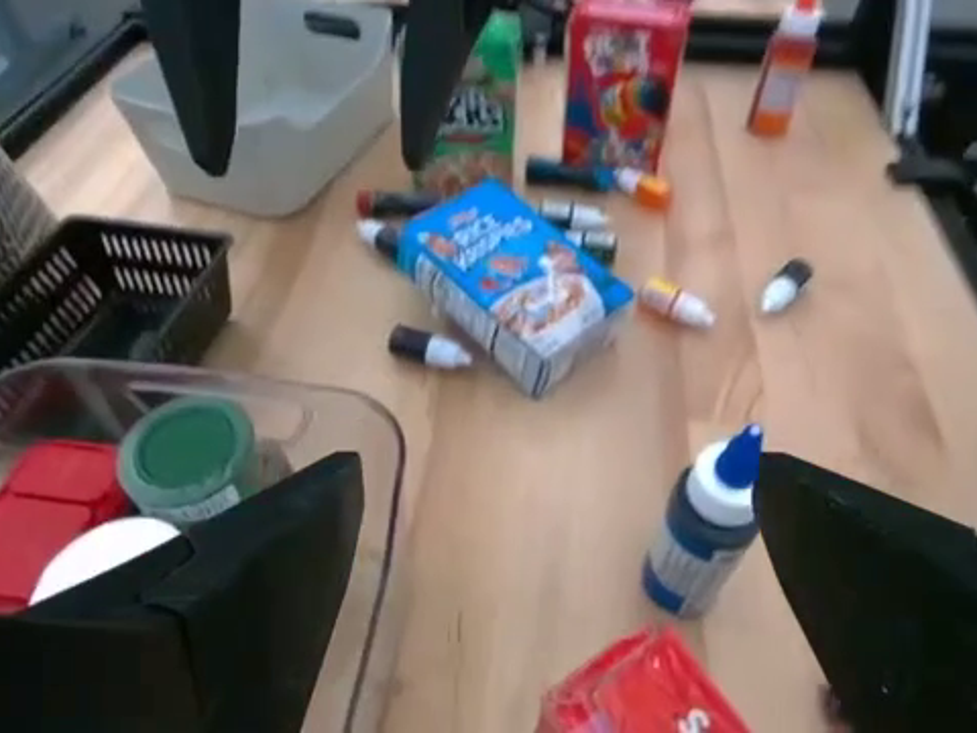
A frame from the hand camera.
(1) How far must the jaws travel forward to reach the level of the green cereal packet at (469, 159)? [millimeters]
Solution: Still 388 mm.
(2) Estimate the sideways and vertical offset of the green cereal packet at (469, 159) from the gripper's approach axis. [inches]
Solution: Move 1.4 in to the left and 1.5 in up.
